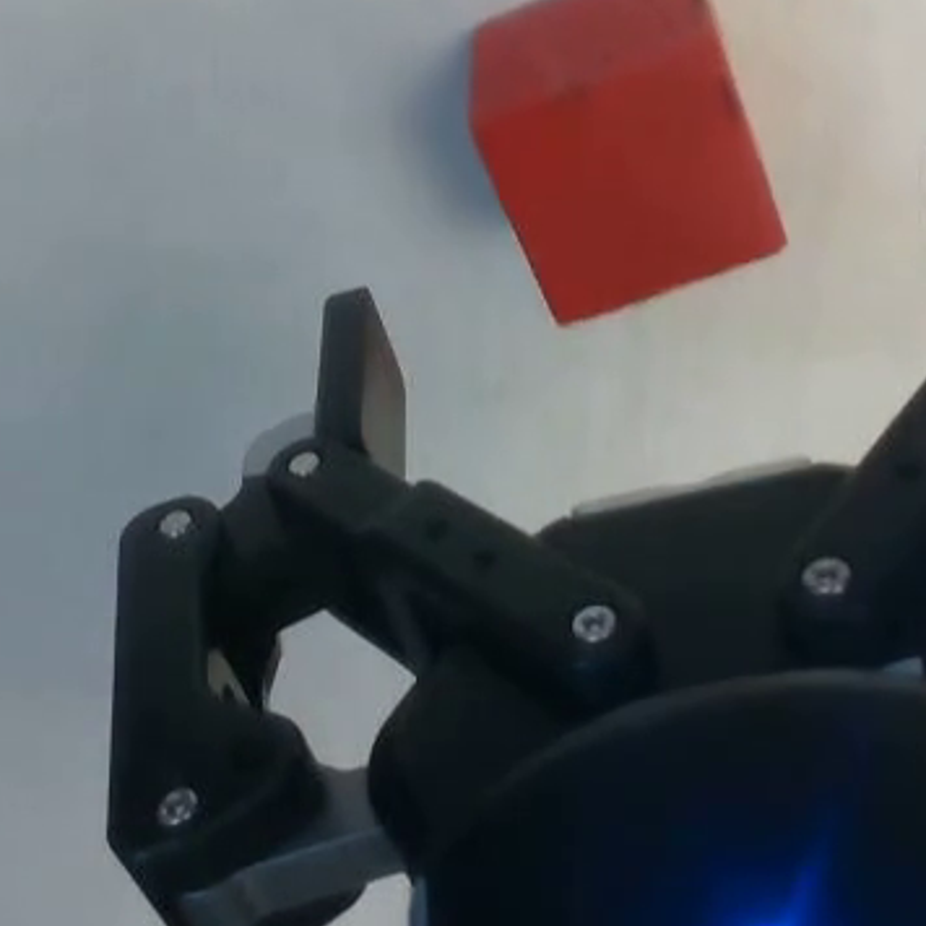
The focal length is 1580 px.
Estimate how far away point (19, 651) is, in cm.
44.8
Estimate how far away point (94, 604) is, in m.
0.436
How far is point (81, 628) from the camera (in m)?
0.442
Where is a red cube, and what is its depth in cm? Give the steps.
Location: (609, 131)
Edge pixels: (493, 181), (738, 94)
Size in the image = √((738 − 493)² + (181 − 94)²) = 260 px
Real size ≈ 4.7 cm
Distance from the camera = focal length × real size ÷ size in the image = 1580 × 4.7 ÷ 260 = 28.6 cm
